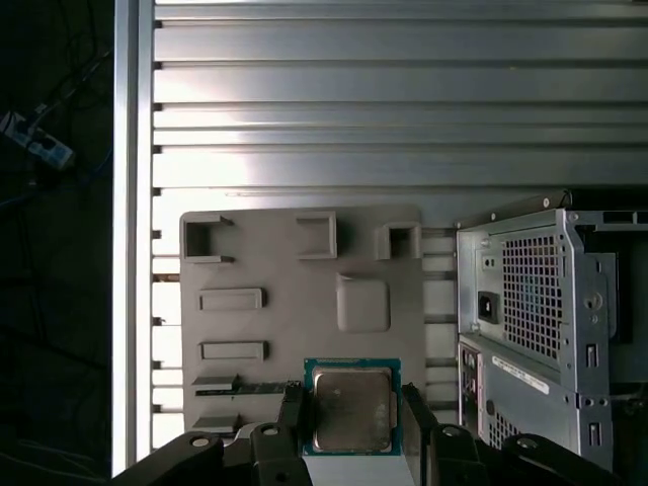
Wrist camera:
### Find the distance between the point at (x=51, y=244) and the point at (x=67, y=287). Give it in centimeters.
Approx. 13.8 cm.

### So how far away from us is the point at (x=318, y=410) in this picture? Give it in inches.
Approx. 6.1 in.

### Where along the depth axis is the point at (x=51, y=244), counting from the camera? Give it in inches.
Approx. 47.3 in.

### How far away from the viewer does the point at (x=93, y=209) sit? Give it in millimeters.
Approx. 1209 mm.

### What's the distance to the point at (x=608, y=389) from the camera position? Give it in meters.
Approx. 0.194 m.

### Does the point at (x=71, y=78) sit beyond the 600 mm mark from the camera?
Yes.

